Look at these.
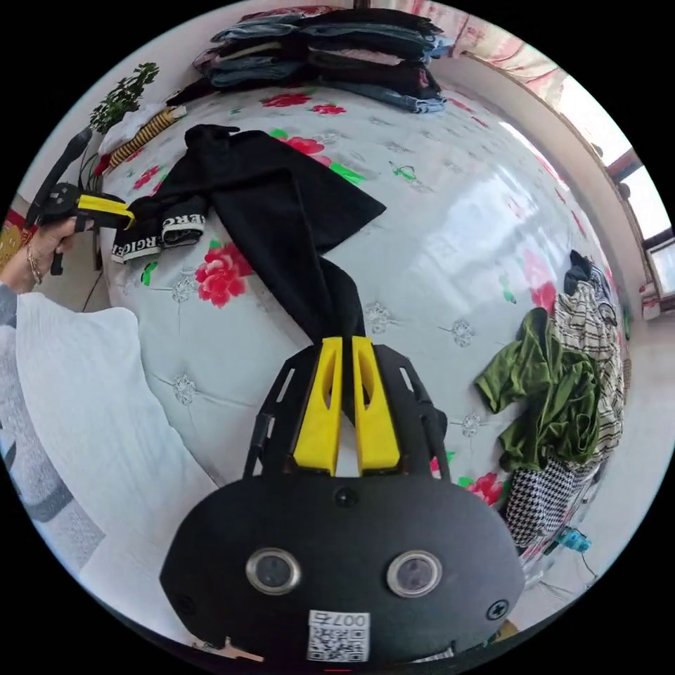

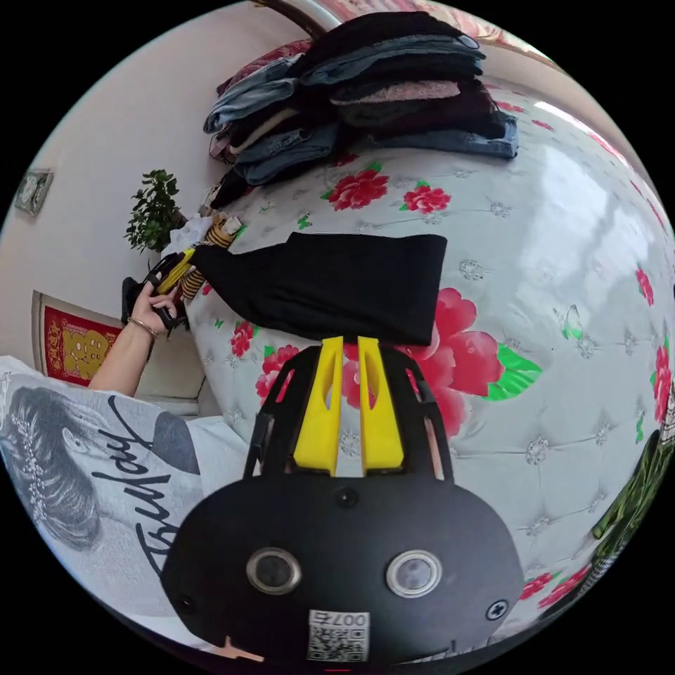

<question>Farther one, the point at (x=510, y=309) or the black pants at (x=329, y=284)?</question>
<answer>black pants at (x=329, y=284)</answer>
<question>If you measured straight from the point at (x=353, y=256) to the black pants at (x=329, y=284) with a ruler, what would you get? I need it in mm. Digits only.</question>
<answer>67</answer>
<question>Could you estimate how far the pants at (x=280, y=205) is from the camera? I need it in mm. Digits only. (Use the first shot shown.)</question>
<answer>225</answer>
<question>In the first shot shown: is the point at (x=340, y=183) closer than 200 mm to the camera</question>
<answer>no</answer>
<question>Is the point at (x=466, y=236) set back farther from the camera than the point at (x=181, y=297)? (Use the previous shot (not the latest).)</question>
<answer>yes</answer>
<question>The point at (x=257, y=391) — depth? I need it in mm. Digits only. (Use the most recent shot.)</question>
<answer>380</answer>
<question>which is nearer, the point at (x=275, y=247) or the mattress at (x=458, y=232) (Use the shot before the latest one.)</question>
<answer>point at (x=275, y=247)</answer>
